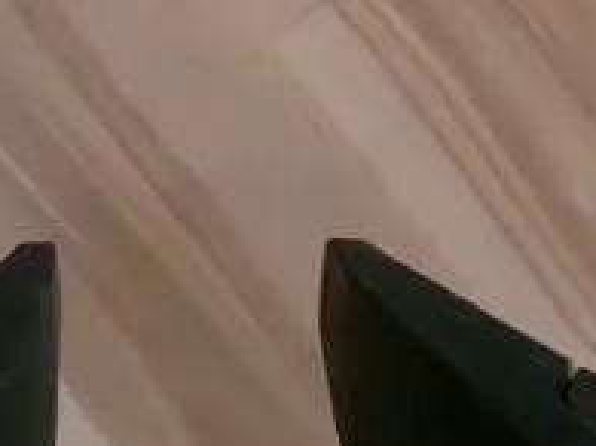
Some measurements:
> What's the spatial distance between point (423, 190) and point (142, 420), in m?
Close to 0.085 meters.
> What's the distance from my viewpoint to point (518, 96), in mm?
I'd estimate 249 millimeters.
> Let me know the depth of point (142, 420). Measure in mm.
I'd estimate 231 millimeters.
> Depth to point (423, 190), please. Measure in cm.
The camera is 24.4 centimeters from point (423, 190).
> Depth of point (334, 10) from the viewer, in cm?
Around 24.2 centimeters.
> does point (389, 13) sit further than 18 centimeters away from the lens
Yes
